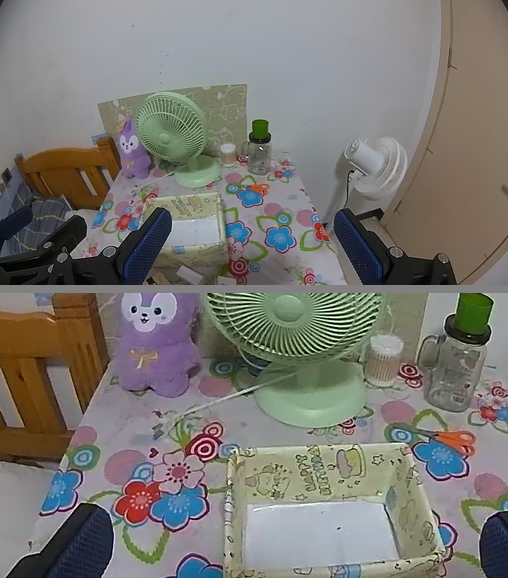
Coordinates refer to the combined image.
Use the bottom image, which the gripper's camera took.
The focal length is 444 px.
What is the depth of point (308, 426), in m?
0.643
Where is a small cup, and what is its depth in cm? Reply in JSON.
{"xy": [383, 360], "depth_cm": 70.1}
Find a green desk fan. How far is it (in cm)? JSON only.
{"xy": [295, 310], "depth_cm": 48.4}
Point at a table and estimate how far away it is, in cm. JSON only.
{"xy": [143, 454], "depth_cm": 58.4}
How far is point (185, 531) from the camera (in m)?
0.488
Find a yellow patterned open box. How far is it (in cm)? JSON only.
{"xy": [331, 530], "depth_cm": 48.8}
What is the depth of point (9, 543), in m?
0.497
